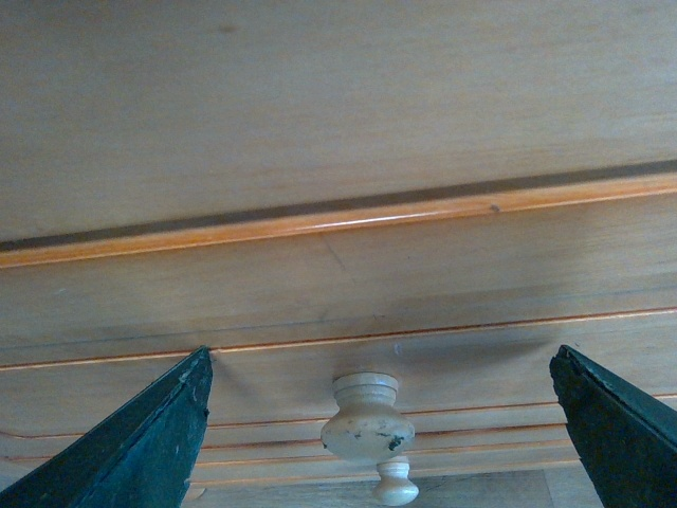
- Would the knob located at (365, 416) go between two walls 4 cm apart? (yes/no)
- yes
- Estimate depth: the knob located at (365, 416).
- Looks like 10.4 cm.
